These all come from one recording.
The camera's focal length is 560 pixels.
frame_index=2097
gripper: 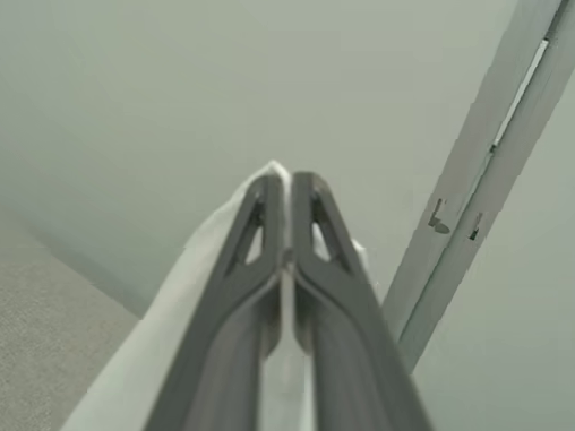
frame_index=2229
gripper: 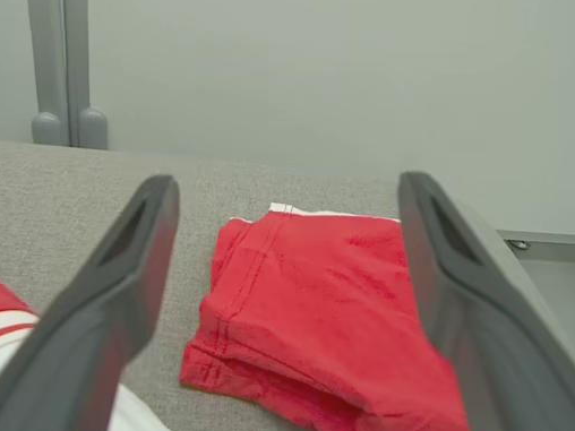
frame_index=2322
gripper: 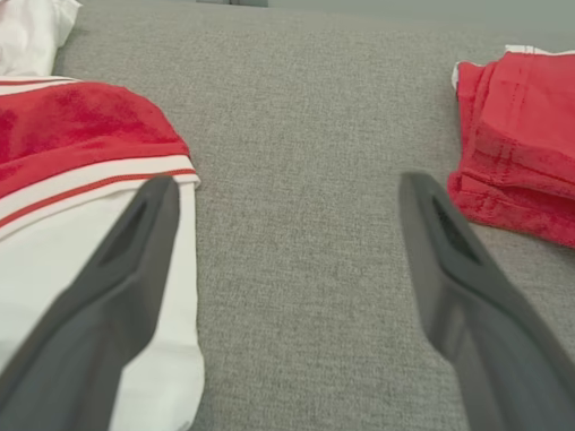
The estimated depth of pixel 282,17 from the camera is 0.411 m.
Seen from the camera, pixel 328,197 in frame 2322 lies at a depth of 0.258 m.
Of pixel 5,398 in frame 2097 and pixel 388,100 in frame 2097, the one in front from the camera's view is pixel 5,398 in frame 2097.
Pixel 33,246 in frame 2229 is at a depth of 0.341 m.
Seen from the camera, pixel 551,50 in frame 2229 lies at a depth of 0.767 m.
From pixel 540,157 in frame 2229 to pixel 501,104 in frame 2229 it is 0.129 m.
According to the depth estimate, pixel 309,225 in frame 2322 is 0.247 m from the camera.
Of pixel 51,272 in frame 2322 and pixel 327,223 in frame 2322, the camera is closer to pixel 51,272 in frame 2322.
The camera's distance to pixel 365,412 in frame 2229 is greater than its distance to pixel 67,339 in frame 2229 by 0.180 m.
